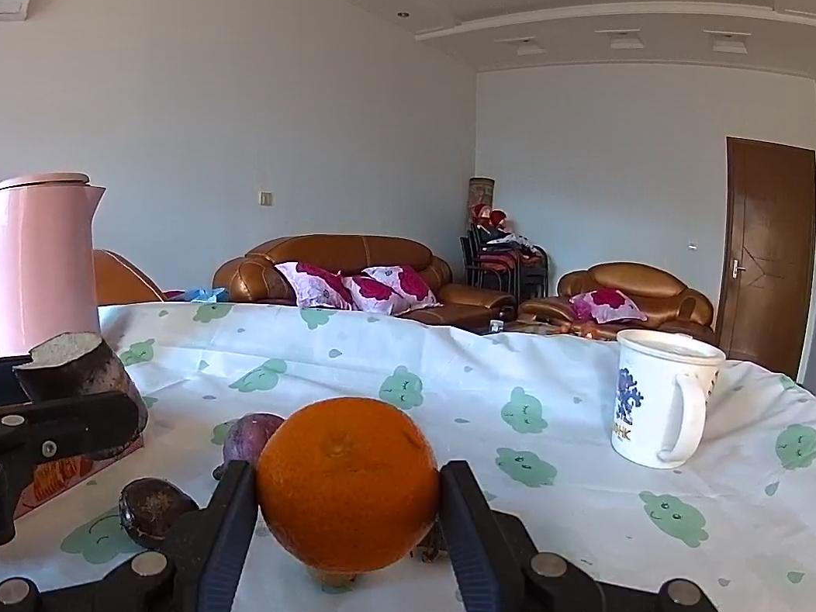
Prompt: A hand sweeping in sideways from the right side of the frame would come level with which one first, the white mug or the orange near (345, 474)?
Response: the white mug

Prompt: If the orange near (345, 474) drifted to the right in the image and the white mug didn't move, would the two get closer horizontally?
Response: yes

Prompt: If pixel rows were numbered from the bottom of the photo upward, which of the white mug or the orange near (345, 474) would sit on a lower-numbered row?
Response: the orange

